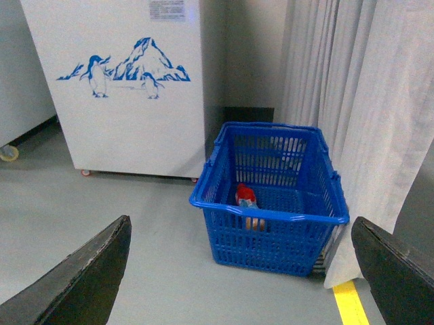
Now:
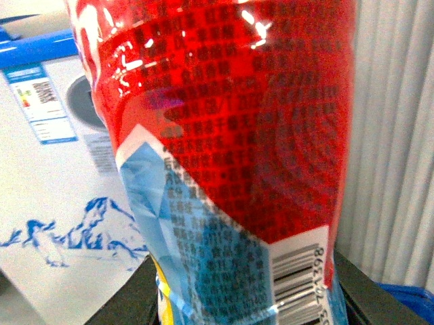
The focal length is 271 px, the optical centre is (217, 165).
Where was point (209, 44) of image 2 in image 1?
out of view
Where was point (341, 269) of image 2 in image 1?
on the gripper
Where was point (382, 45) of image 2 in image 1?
out of view
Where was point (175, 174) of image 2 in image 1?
out of view
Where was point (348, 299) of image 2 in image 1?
on the gripper
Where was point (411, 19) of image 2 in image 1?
out of view
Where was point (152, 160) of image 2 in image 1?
out of view
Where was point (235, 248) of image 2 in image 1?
out of view
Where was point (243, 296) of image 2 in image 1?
out of view
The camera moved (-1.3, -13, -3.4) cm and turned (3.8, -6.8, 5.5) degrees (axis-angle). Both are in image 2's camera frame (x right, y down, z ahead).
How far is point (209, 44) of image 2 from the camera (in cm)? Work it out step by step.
Match in image 1: out of view, so can't triangulate
Depth ≈ 6.2 cm
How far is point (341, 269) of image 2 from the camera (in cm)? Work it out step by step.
Match in image 1: it moves with the camera, so can't triangulate
Depth ≈ 7.4 cm
